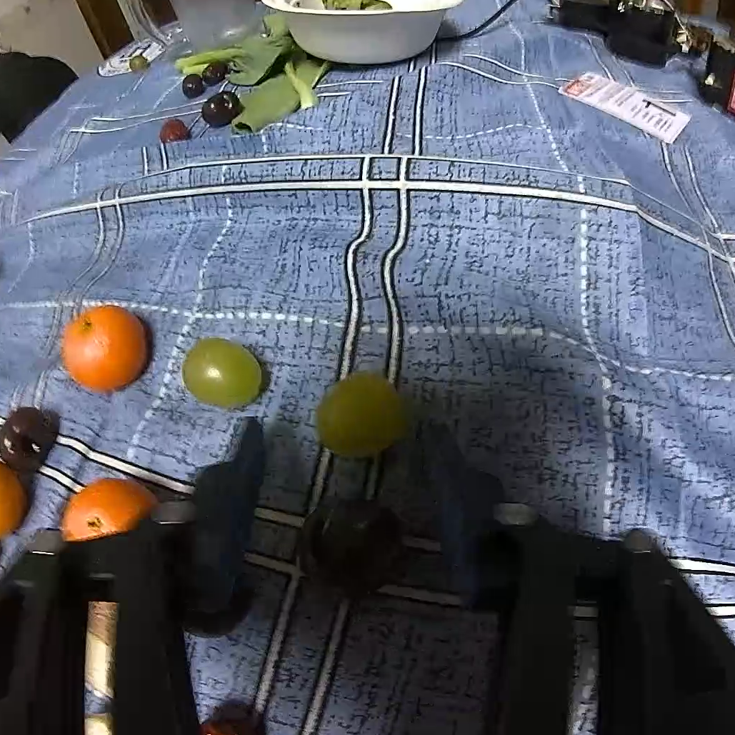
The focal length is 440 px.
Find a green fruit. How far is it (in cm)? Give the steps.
Position in the image: (363, 416)
Edge pixels: (320, 441), (397, 393)
Apparent size = sqrt((397 - 320)^2 + (441 - 393)^2) = 91 px
Real size: about 2.5 cm
Depth = focal length * real size / apparent size = 440 * 2.5 / 91 = 12.1 cm
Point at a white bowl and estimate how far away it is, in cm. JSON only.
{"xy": [382, 36], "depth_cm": 25.2}
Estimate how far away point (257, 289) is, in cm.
17.6
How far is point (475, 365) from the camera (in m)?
0.137
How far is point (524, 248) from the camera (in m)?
0.156
